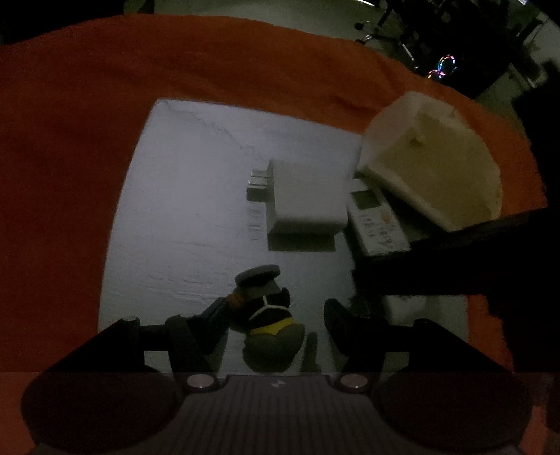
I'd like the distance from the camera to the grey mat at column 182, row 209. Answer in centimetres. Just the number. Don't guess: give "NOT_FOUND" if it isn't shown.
19.9

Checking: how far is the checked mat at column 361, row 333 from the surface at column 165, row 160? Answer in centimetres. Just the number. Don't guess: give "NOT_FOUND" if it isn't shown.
NOT_FOUND

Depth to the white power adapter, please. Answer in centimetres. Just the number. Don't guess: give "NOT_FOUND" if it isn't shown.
20.2

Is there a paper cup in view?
no

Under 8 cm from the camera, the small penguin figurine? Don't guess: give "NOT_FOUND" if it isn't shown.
no

